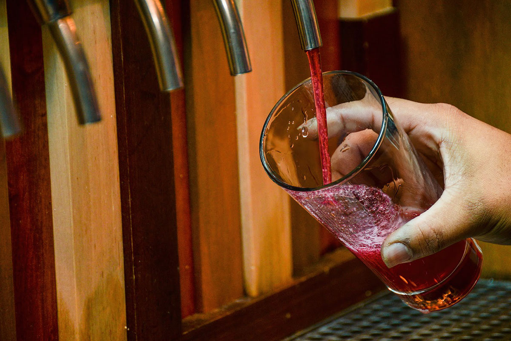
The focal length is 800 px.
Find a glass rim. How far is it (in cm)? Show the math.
Pixel: (352, 171)
Endpoints: (268, 174), (385, 100)
Apparent size = √((385 - 268)² + (174 - 100)²) = 138 px
Actual size ≈ 7.6 cm
Distance = focal length × actual size / apparent size = 800 × 7.6 / 138 = 44.1 cm
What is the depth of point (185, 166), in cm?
58.5
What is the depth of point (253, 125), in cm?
62.2
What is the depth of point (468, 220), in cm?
48.3
